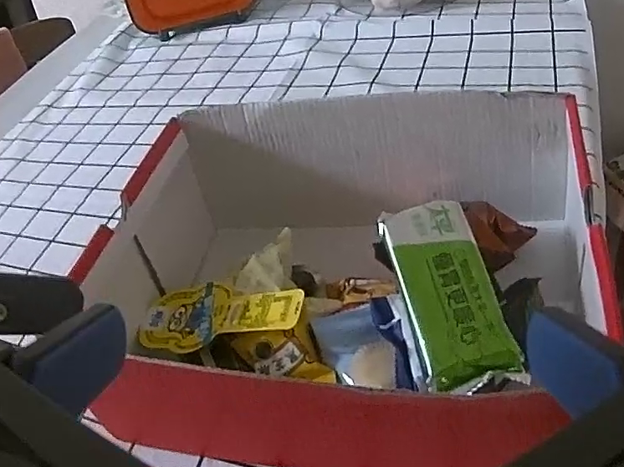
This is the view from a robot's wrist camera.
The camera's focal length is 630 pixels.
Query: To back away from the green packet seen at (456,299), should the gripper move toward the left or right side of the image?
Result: left
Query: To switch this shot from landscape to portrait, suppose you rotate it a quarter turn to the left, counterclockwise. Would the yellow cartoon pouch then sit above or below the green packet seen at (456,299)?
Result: below
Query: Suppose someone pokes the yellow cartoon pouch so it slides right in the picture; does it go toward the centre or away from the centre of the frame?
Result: toward the centre
